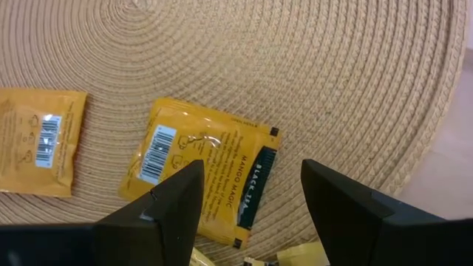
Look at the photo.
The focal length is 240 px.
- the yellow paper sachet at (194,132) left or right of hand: left
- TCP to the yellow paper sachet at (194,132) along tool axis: 2.3 cm
